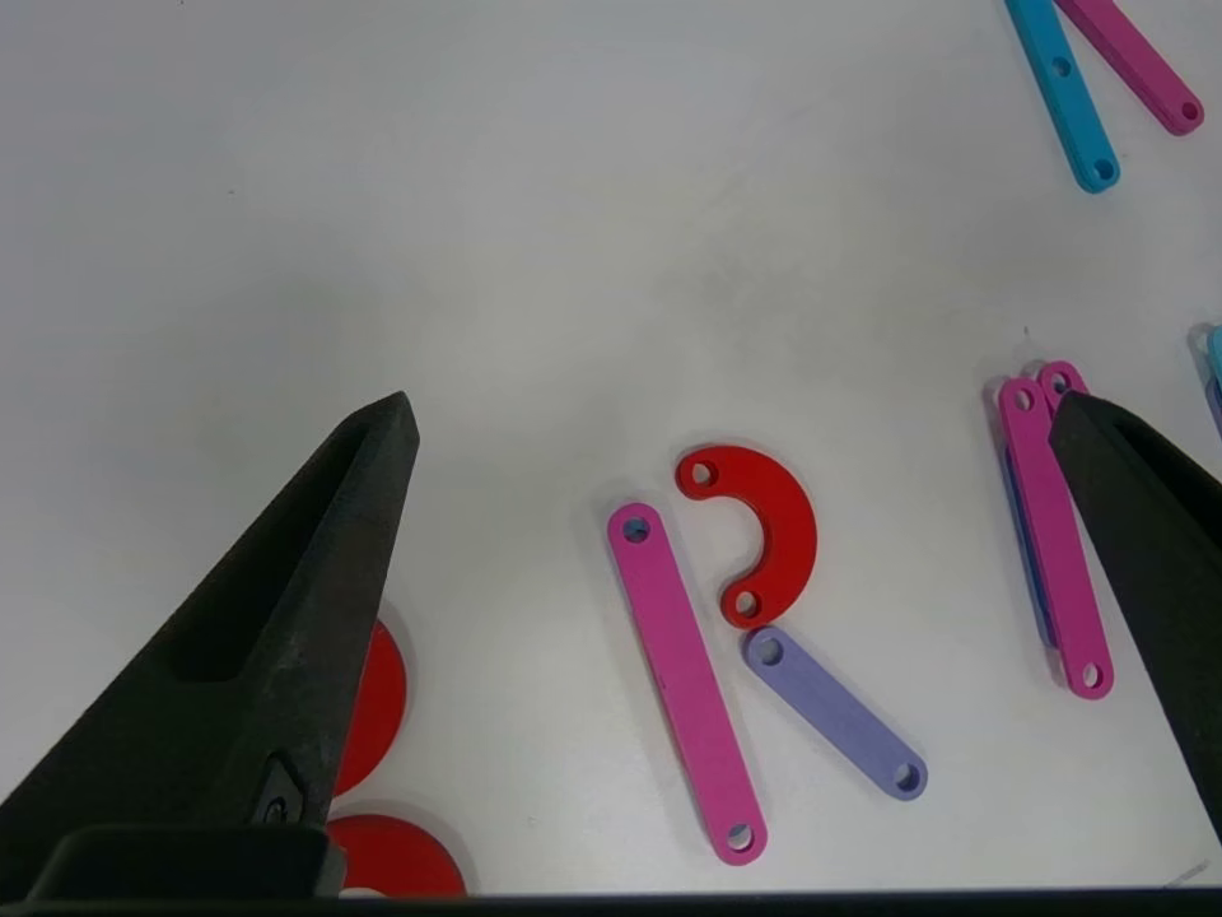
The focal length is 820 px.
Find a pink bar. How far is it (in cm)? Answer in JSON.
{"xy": [660, 603], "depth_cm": 29.1}
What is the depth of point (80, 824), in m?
0.062
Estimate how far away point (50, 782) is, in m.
0.065
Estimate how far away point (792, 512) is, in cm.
31.1
